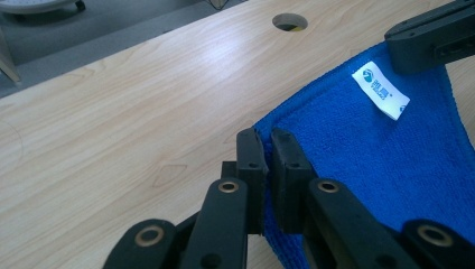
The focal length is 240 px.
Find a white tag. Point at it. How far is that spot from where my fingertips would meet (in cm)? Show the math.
Where the fingertips would meet: at (258, 150), depth ≈ 11.4 cm
White tag: at (390, 100), depth ≈ 12.5 cm
Forward = object depth - fingertip depth = 12.5 - 11.4 = 1.1 cm
Right of the fingertips ≈ 7.0 cm
Down from the fingertips ≈ -2.5 cm
Distance = √(forward² + right² + down²) = √(1.1² + 7.0² + (-2.5)²) = 7.5 cm
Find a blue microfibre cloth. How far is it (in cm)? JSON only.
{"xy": [401, 160], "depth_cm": 13.3}
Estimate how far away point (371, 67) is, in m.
0.126
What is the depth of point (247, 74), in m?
0.272
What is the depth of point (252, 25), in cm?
33.3
